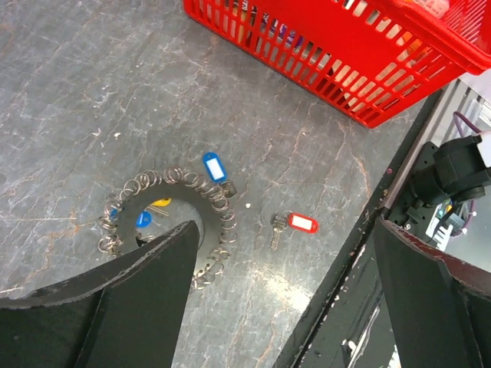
### If a crop box centered on the yellow tag seen at (161, 202) were slid until it was centered on the red tag seen at (301, 222), would it slide left or right?
Right

### Which edge of the yellow tag seen at (161, 202), right or left as the camera sees it, should a person grab to hold it at the end nearest the gripper?
Right

### Going left to right through the image, is the red tag seen at (301, 222) the first of the blue-tagged key seen at (215, 169) and the red tag seen at (301, 222) you would count?
No

